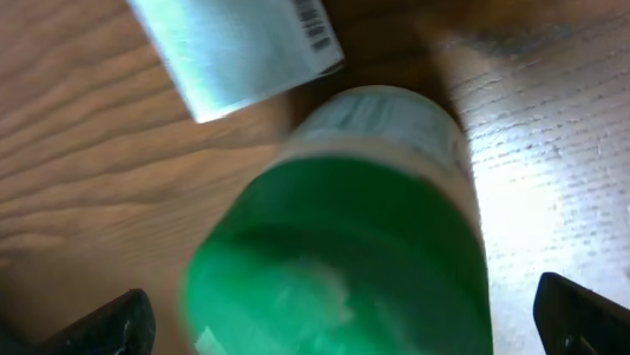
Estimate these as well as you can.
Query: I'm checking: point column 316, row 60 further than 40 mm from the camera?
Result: Yes.
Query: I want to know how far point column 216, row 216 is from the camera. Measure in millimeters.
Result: It's 187 mm away.
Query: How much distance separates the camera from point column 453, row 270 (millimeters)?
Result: Roughly 67 mm from the viewpoint.
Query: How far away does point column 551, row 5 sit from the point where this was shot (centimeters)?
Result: Somewhere near 10.8 cm.
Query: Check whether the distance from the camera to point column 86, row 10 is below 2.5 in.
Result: No.
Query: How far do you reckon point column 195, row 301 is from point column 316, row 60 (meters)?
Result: 0.072 m or so.
